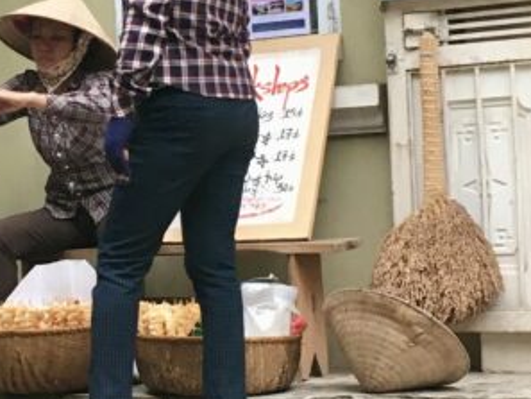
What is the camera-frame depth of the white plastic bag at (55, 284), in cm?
634.4
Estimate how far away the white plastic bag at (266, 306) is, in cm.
605.5
